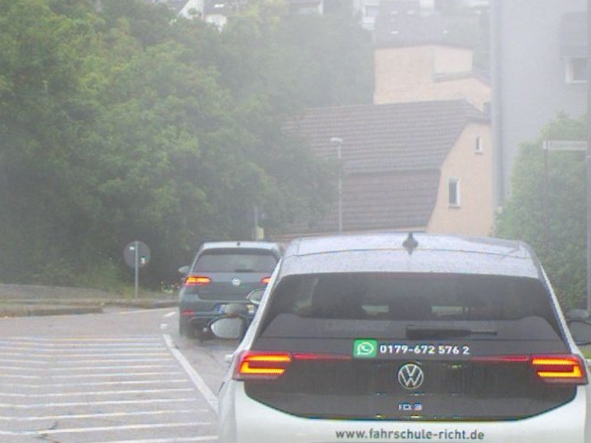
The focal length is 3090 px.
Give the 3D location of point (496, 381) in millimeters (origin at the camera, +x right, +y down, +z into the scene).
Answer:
(865, 680, 13249)

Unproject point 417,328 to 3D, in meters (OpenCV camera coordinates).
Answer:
(0.52, 0.46, 13.30)

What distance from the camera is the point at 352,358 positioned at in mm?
13303

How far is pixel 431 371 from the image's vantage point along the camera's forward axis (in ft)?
43.3

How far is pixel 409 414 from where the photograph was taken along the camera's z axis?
43.4ft

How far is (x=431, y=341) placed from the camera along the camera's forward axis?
13292 mm

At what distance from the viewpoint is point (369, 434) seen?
43.2ft

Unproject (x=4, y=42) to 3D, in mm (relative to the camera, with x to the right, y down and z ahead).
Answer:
(-7503, -4587, 79809)

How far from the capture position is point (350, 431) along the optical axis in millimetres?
13189

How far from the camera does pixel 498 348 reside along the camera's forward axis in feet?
43.4

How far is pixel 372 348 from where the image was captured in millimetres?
13214

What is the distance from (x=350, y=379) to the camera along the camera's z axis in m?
13.4
